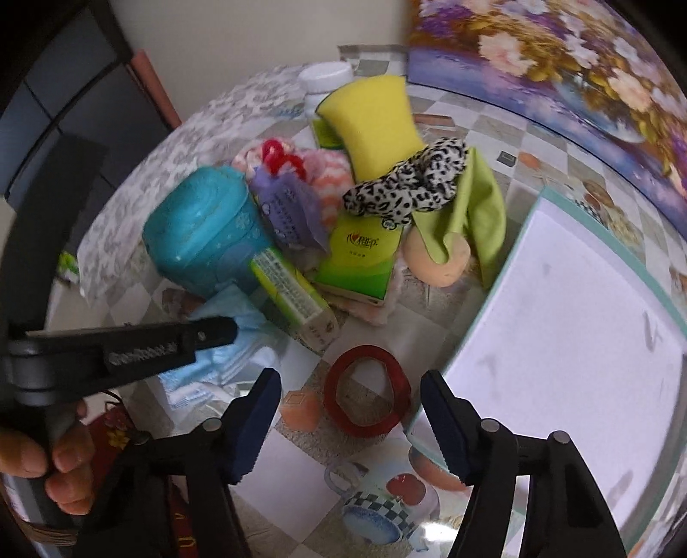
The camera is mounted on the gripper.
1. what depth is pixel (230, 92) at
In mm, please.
457 millimeters.
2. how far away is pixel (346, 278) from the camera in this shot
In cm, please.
17 centimeters.
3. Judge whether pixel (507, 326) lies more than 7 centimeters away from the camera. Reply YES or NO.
YES.
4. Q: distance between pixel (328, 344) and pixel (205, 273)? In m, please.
0.10 meters.
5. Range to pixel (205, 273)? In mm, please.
163 millimeters.
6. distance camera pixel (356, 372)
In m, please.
0.17 meters.
